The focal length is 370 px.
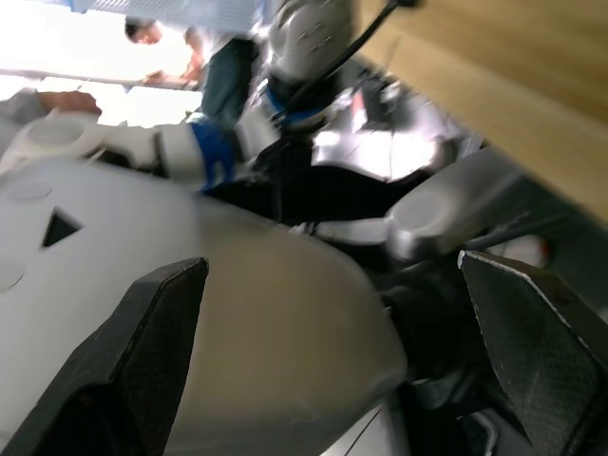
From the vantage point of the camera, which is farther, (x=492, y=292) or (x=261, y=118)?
(x=261, y=118)

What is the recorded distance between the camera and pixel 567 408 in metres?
0.063

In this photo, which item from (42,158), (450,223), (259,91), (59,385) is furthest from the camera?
(450,223)

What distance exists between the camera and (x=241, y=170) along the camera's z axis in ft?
1.233

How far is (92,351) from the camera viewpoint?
6.4 cm

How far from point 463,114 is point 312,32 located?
20.2 centimetres

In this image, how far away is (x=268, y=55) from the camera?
293mm

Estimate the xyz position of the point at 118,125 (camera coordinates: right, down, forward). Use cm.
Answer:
(-16.2, -9.1, 32.1)

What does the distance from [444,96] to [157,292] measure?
41.6 cm

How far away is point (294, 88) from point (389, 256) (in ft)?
0.891

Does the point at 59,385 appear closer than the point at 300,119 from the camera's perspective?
Yes

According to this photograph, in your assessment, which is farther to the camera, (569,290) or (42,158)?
(42,158)

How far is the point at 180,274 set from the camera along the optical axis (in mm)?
86

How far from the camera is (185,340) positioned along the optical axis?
8.8 cm

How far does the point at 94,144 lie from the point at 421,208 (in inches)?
14.69

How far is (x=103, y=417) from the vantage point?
60 mm

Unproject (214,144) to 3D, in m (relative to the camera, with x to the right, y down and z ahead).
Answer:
(-0.085, -0.080, 0.349)

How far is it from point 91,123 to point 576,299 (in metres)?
0.349

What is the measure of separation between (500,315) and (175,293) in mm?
75

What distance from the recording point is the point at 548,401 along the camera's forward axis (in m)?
0.068

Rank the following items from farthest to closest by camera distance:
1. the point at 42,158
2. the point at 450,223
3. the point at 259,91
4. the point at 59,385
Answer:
the point at 450,223 > the point at 259,91 > the point at 42,158 > the point at 59,385

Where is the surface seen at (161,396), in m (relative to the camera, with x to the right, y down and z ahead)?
(-0.028, 0.033, 0.073)

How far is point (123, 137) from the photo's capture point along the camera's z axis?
1.030ft
